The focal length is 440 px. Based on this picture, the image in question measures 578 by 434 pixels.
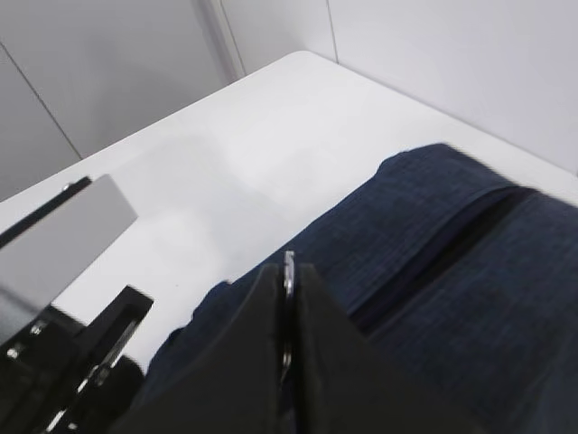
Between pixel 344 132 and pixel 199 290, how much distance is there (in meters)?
0.28

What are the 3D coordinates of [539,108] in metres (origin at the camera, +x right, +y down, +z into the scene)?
(0.241, -0.089, 0.433)

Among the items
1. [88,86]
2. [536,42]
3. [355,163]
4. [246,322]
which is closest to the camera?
[246,322]

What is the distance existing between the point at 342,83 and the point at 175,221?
0.33m

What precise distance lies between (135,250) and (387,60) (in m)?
0.40

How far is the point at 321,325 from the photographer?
8.7 centimetres

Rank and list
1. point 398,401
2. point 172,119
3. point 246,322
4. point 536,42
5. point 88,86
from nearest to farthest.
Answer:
1. point 398,401
2. point 246,322
3. point 536,42
4. point 172,119
5. point 88,86

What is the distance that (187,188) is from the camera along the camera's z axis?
1.928 ft

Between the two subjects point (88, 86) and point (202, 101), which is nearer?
point (202, 101)

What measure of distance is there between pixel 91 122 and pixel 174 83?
0.727 ft

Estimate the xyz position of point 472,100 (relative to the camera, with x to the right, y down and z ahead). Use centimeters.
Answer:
(20.5, -11.2, 50.2)

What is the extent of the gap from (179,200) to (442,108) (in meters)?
0.35

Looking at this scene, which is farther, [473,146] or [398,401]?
[473,146]

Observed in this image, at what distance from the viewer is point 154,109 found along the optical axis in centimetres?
113.8

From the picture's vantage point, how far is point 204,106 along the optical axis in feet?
2.45

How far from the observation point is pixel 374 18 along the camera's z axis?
57.1 centimetres

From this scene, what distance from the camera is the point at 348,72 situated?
70.4cm

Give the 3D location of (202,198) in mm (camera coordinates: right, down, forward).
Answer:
(-112, -3, 565)

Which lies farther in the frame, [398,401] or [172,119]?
[172,119]

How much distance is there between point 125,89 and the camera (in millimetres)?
1079

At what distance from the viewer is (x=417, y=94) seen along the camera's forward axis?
0.58 metres

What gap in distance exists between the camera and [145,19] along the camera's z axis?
1.01 metres

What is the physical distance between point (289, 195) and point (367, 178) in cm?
9.3
